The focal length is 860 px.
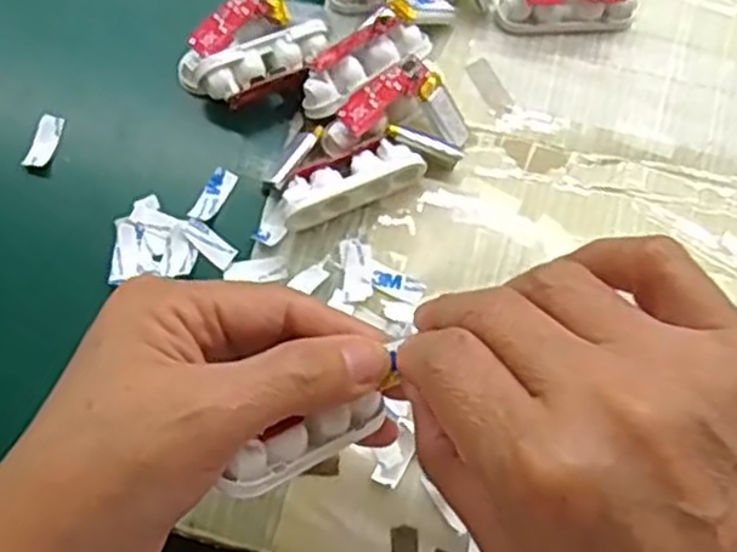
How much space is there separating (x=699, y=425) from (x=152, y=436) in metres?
0.133

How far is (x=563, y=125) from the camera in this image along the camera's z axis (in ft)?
1.262

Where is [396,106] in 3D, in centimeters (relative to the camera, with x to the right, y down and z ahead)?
(1.2, -7.3, 37.4)

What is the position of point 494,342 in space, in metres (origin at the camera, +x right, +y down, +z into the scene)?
(0.031, 0.017, 0.215)

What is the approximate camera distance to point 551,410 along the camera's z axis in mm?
194

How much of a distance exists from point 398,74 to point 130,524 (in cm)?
22.2

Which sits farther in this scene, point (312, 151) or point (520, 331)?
point (312, 151)

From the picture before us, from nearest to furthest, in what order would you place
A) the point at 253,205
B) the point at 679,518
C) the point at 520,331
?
the point at 679,518 → the point at 520,331 → the point at 253,205

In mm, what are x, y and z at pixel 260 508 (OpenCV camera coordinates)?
(-42, 91, 330)

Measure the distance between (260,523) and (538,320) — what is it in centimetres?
16.4

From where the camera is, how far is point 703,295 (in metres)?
0.212

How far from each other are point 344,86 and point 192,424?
195 millimetres

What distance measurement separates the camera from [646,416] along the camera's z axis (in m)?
0.187

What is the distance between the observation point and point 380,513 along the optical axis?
1.078ft

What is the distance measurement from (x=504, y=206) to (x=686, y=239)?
78 mm

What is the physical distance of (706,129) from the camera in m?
0.383

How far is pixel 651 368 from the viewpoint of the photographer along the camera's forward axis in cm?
19.7

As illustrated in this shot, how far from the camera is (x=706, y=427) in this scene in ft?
0.625

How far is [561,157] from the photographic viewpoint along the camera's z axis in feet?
1.255

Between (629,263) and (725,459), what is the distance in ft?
0.176

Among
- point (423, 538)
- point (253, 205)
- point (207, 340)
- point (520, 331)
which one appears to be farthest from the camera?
point (253, 205)

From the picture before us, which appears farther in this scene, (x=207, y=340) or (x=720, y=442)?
(x=207, y=340)

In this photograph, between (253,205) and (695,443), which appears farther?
(253,205)
